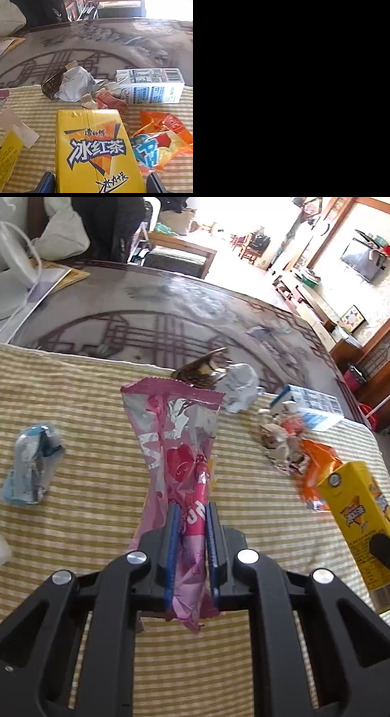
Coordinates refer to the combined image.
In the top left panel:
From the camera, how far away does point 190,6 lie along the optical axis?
3.230 m

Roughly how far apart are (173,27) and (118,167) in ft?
1.920

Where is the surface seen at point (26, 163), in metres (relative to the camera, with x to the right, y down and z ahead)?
(-0.109, 0.100, 0.255)

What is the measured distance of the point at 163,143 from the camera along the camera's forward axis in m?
0.185

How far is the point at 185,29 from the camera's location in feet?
1.800

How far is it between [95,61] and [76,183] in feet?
1.183

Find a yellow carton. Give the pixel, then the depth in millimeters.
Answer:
(100,183), 102 millimeters

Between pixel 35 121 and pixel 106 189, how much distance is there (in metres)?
0.245

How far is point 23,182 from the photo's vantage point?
0.232 metres

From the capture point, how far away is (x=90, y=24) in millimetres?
629

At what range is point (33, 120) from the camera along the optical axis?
31.8 centimetres

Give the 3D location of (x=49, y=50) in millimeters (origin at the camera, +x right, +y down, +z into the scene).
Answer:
(-135, -136, 513)

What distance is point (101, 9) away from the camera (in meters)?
1.837

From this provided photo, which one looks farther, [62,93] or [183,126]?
[62,93]

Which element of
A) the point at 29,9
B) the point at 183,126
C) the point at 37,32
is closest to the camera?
the point at 183,126

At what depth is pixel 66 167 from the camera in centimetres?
10.9

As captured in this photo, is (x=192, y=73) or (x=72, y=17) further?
(x=72, y=17)

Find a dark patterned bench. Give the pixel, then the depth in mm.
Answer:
[130,43], 485 mm

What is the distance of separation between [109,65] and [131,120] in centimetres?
16.6
